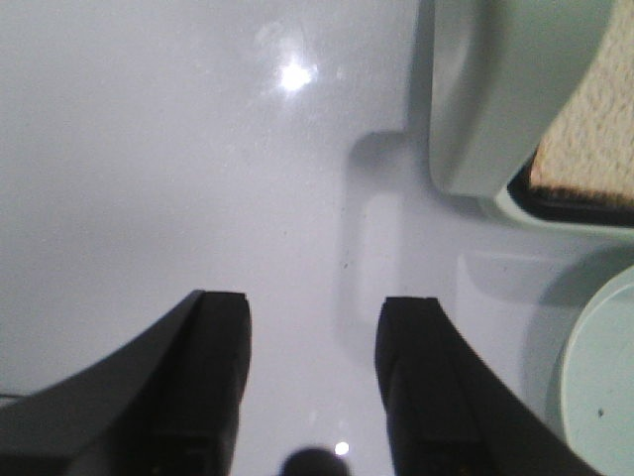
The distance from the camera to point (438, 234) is 34.4 cm.
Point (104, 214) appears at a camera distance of 34.1 cm.
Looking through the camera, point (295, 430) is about 31.2 cm away.
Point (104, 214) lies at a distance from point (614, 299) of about 35.3 cm.
